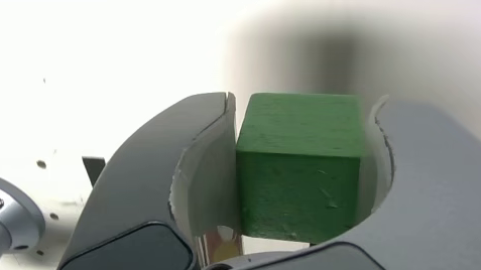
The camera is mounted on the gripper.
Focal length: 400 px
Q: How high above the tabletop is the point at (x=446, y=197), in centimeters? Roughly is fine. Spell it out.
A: Eighteen centimetres
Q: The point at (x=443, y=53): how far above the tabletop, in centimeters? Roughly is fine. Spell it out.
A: Zero centimetres
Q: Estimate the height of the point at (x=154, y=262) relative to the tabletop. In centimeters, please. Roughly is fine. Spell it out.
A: Nineteen centimetres
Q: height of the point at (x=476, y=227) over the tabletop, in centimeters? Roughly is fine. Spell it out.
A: Nineteen centimetres
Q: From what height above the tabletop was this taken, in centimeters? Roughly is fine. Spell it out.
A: Twenty-three centimetres
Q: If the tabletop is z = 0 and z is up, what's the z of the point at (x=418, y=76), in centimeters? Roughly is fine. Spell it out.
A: Zero centimetres
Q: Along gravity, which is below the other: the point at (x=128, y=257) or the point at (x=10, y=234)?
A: The point at (x=10, y=234)
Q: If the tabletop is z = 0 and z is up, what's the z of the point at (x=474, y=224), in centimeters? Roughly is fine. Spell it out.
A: Nineteen centimetres
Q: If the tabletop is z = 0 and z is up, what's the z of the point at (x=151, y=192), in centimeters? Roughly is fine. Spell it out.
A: Eighteen centimetres
